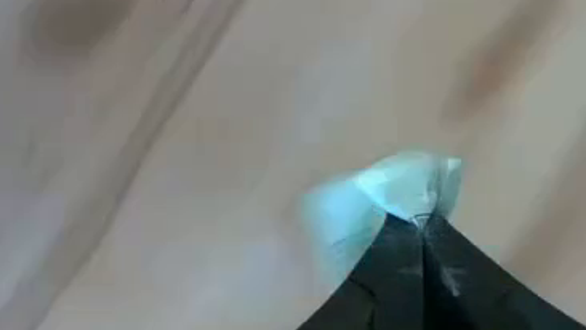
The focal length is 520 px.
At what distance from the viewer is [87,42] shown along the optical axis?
0.12 metres

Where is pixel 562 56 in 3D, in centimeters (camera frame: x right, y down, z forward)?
(8.4, -3.4, 15.0)

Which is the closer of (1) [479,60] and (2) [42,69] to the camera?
(2) [42,69]

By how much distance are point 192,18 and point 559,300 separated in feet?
0.50

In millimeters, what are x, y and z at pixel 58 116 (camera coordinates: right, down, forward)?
(-51, -11, 124)

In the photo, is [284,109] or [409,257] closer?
[409,257]

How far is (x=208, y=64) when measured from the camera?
128mm

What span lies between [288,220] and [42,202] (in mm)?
57

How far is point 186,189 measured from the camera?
0.441 ft

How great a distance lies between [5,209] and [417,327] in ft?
0.34

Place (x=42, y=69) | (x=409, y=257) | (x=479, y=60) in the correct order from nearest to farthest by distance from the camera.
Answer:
1. (x=409, y=257)
2. (x=42, y=69)
3. (x=479, y=60)

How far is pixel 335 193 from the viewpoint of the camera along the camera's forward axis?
0.14m

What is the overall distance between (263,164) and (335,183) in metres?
0.02

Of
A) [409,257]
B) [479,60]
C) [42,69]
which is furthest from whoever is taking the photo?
[479,60]

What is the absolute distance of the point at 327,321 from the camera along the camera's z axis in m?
0.06

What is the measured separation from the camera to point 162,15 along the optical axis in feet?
0.41

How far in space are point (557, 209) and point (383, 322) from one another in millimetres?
128

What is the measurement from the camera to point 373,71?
138 millimetres

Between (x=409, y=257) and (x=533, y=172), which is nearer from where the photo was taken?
(x=409, y=257)

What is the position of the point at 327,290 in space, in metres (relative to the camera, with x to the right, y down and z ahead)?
(0.010, 0.036, 0.150)

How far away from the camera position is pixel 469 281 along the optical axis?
0.239 ft

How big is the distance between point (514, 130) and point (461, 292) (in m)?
0.10

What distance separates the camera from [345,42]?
0.440 ft
